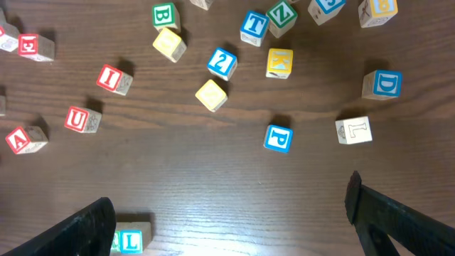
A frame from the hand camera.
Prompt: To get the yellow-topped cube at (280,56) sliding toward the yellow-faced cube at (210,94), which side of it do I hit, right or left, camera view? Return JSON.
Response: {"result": "right"}

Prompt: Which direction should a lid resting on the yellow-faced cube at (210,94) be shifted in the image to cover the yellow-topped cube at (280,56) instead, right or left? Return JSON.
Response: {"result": "right"}

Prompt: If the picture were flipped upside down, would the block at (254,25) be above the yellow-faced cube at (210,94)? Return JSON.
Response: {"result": "no"}

